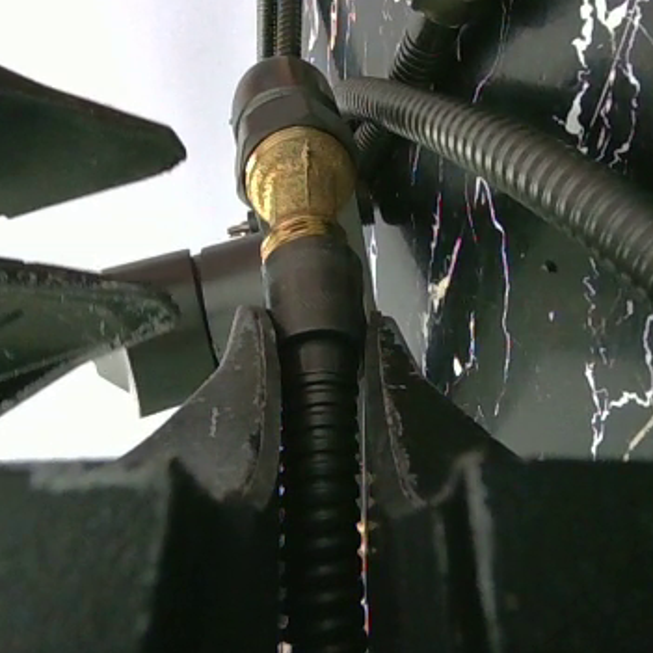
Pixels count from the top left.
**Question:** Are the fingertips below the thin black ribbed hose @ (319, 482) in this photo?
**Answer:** no

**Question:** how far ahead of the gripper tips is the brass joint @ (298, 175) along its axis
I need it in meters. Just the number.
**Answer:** 0.034

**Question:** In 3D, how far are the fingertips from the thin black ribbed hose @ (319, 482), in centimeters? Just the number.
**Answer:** 4.4

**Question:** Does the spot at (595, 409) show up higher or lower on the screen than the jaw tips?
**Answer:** lower

